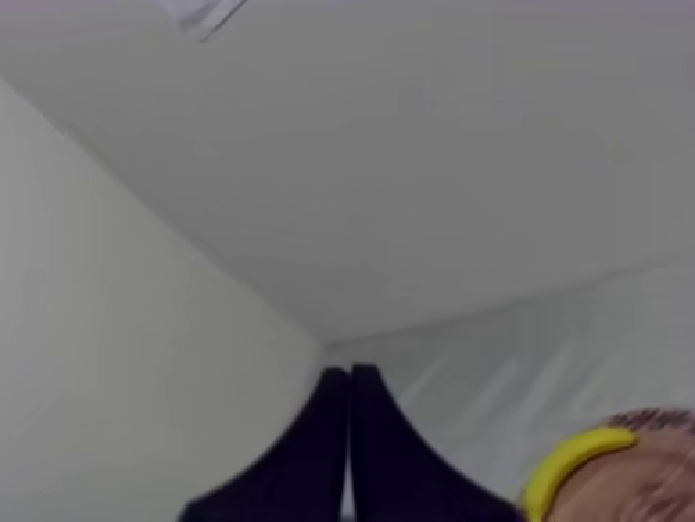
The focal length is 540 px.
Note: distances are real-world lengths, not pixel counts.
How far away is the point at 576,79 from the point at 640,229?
0.22 m

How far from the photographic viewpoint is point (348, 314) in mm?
950

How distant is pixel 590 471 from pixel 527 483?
7.1 centimetres

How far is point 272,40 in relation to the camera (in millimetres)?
573

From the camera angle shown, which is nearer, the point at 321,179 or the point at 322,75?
the point at 322,75

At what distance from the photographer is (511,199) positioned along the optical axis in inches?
25.19

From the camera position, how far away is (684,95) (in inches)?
17.77

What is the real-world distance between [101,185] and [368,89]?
49.8 centimetres

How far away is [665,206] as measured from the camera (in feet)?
1.83

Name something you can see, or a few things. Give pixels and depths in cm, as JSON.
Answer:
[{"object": "banana", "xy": [573, 464], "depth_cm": 51.2}]

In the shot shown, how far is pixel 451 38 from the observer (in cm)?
50.7

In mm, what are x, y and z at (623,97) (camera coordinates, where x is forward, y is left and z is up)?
(484, -282, 169)

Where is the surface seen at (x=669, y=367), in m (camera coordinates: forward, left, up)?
(0.521, -0.362, -0.120)

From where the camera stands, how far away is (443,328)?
0.86 m

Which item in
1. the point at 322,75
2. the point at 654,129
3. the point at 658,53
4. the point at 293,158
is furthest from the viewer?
the point at 293,158

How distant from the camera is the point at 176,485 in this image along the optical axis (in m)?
0.79

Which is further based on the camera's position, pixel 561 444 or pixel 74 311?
pixel 74 311

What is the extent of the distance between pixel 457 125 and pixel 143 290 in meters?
0.56
